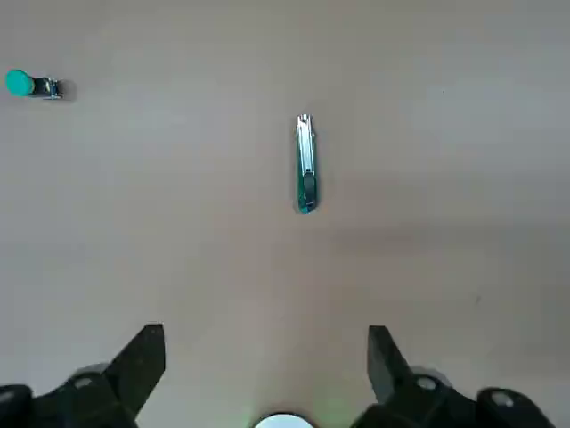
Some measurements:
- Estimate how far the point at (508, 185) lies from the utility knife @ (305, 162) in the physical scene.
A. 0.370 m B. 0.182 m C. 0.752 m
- A.
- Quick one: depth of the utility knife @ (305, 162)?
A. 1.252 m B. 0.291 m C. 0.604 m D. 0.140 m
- C.
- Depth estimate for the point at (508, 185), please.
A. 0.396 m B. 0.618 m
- B.
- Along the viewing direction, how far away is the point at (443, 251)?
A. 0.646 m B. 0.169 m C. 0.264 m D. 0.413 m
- A.
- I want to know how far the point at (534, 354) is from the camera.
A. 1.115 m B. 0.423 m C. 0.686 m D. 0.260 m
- C.
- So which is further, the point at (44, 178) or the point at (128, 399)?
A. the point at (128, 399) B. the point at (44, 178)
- B.
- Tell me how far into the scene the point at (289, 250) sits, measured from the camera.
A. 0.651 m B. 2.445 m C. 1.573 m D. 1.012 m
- A.
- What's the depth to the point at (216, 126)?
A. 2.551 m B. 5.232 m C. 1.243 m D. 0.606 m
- D.
